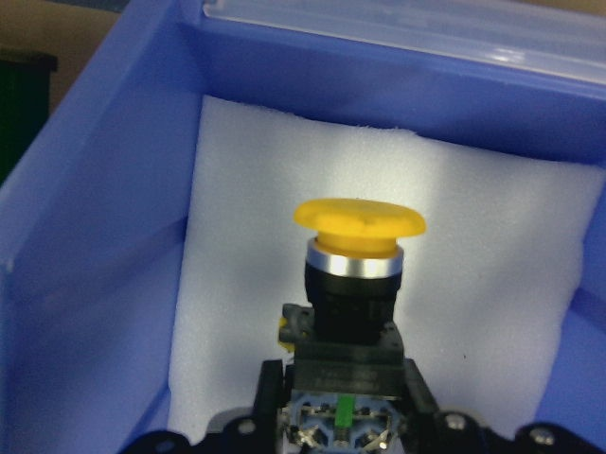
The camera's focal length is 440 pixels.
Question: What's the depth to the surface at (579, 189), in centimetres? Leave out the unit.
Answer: 18.2

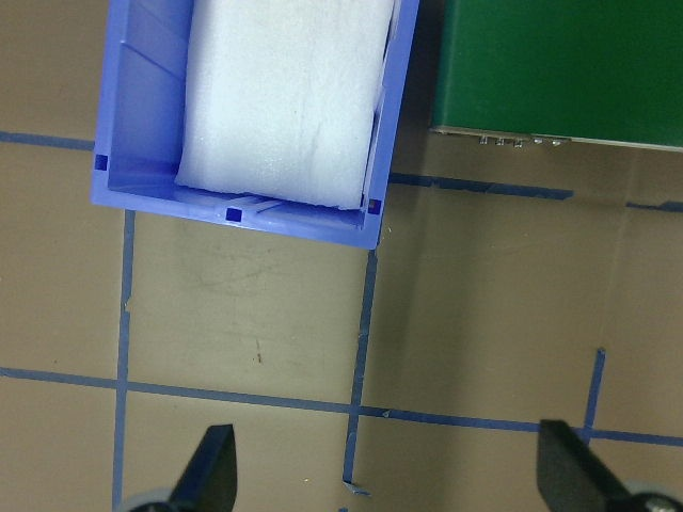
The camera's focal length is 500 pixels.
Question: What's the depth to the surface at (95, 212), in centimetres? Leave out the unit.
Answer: 47.8

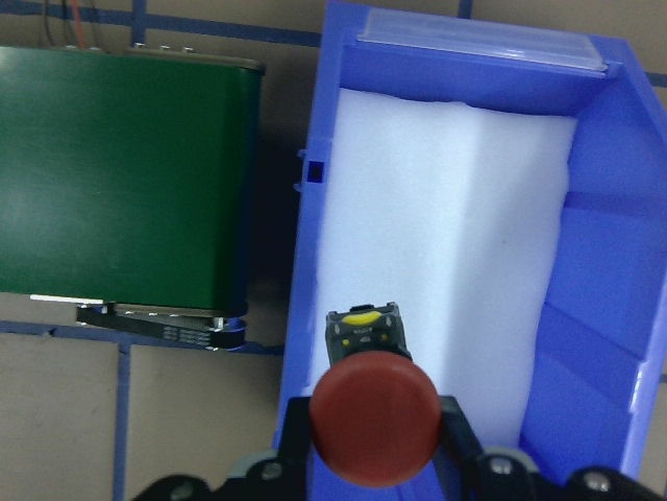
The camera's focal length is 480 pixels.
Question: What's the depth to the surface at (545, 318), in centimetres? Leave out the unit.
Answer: 35.5

